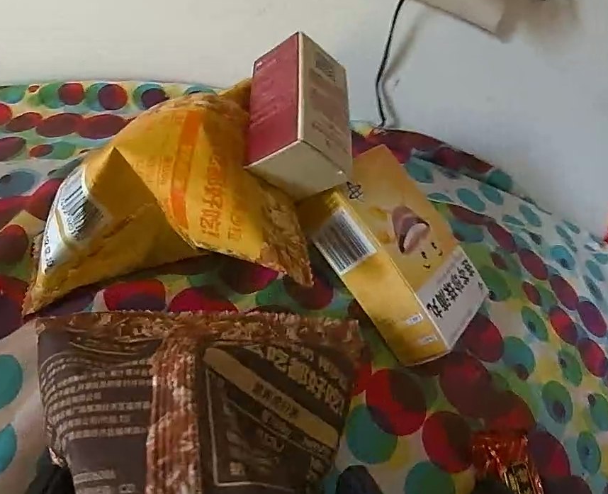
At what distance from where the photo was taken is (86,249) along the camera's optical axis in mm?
152

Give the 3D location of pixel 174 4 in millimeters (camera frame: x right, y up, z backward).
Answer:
(-73, 167, -251)

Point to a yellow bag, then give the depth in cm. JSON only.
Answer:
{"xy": [169, 202], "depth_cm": 14.1}

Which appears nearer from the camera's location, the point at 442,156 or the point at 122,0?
the point at 122,0

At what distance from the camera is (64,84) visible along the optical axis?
0.27 m

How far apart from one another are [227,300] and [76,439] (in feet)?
0.35

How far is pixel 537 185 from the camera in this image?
33.8cm

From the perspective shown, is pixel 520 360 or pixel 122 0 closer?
pixel 520 360

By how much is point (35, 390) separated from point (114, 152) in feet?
0.29

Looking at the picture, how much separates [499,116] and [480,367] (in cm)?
19.9

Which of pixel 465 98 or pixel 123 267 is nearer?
pixel 123 267

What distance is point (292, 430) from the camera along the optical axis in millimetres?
106

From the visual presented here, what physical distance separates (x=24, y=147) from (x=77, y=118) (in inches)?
1.81

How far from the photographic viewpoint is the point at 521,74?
0.28 m

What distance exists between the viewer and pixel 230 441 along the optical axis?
0.282ft

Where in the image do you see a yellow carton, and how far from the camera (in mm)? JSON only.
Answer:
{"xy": [395, 266], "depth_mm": 168}

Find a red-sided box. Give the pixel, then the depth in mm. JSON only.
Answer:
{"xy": [303, 117], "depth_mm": 143}

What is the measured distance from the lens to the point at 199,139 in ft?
0.47

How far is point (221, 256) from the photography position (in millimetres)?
199

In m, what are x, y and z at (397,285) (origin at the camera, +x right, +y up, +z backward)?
(0.037, -0.014, -0.170)

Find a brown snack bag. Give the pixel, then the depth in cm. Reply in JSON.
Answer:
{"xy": [211, 400], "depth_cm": 9.1}

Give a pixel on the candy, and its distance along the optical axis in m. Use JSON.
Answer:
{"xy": [509, 457], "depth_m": 0.147}
